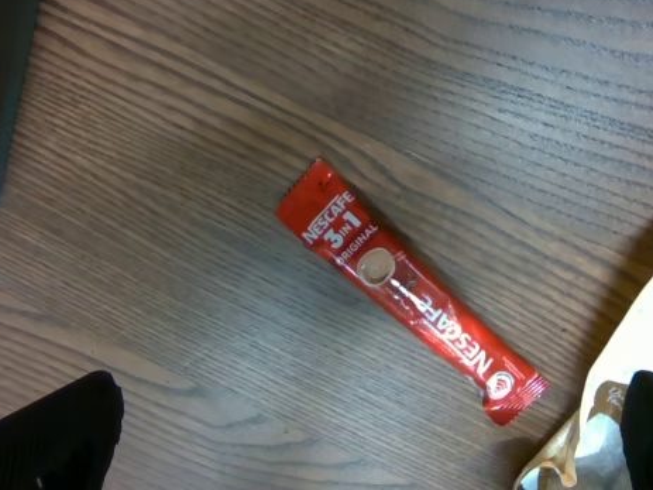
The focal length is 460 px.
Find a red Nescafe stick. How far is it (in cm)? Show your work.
Location: (322, 212)
Opposite edges: (297, 185), (523, 410)
Size in pixels = √((523 - 297)² + (410 - 185)²) = 319 px
Actual size ≈ 15.5 cm
Depth = focal length · actual size / size in pixels = 460 · 15.5 / 319 = 22.4 cm
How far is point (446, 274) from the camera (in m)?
0.220
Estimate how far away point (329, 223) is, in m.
0.208
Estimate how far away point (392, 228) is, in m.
0.216
